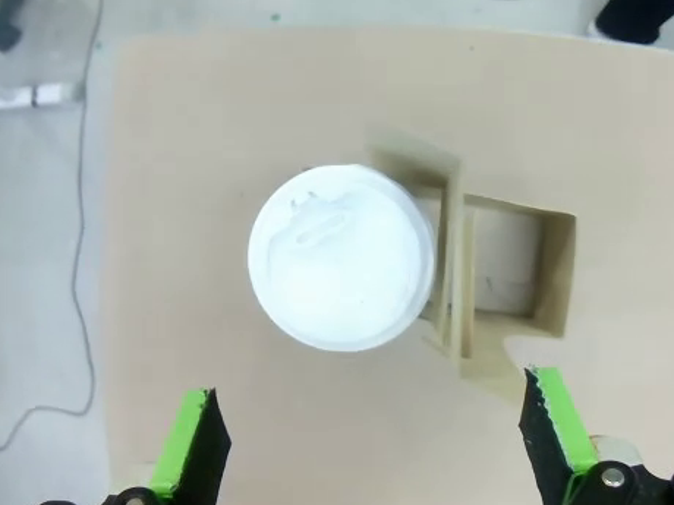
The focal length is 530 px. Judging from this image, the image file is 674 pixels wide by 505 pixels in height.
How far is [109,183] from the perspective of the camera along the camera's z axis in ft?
1.480

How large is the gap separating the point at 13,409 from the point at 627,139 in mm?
1726

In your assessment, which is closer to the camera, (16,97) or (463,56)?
(463,56)

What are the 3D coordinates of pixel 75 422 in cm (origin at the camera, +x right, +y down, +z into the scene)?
(-77.6, 49.8, 138.5)

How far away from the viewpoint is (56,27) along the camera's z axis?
1405 mm

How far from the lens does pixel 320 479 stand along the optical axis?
425 millimetres

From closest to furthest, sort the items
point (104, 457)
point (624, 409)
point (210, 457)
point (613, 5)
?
1. point (210, 457)
2. point (624, 409)
3. point (613, 5)
4. point (104, 457)

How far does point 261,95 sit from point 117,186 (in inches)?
6.01

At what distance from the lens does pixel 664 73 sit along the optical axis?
0.398m

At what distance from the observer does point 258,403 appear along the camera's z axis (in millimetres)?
432

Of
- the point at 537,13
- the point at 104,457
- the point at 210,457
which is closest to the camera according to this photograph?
the point at 210,457

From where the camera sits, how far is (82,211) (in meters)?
1.384

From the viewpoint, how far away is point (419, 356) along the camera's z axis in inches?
16.49

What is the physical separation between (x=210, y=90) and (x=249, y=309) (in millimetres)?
193

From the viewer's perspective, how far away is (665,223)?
0.398 m

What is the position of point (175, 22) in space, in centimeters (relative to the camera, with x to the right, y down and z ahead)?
(-46.1, -64.4, 135.5)

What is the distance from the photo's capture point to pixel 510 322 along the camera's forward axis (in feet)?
1.291

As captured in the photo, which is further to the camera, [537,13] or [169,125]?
[537,13]

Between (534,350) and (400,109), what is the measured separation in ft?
0.745

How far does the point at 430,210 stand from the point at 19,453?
162.8 cm

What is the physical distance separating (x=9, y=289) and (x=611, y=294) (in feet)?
5.230

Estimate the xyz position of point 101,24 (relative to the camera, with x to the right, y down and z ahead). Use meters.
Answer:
(-0.710, -0.680, 1.384)
